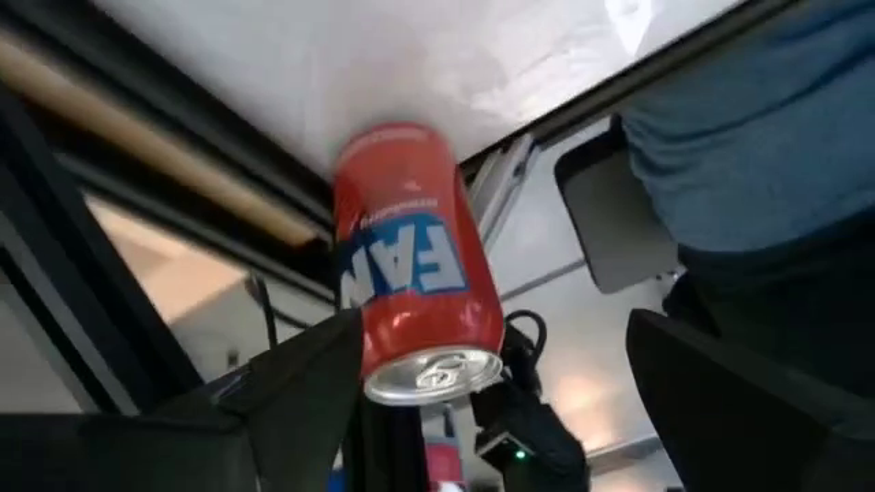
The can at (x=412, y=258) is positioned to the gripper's left.
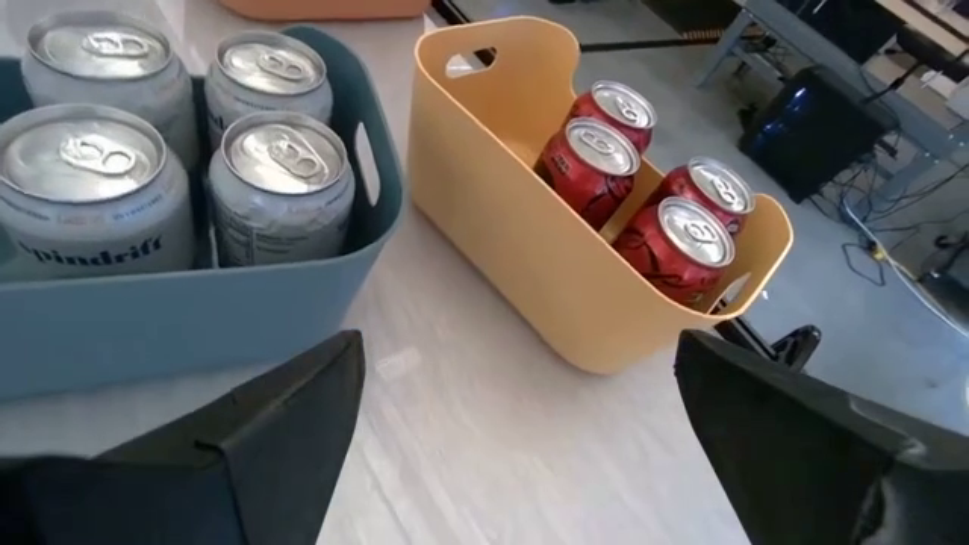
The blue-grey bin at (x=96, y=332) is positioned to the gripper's left.
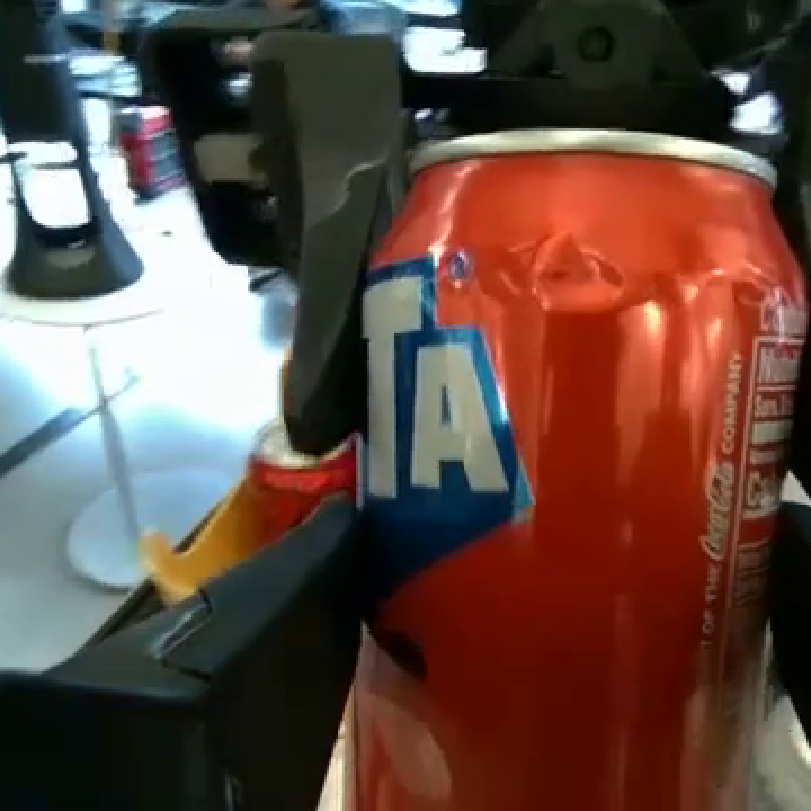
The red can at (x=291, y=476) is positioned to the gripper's left.
